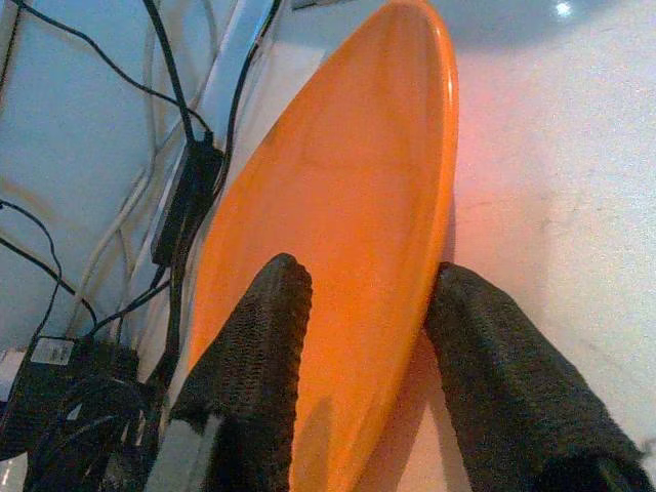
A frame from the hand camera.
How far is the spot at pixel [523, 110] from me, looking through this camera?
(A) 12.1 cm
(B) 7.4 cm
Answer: (A)
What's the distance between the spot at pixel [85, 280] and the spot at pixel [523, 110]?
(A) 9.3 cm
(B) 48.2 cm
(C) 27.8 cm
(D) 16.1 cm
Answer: (B)
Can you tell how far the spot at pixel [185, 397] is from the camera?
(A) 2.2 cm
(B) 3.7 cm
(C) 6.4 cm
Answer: (C)
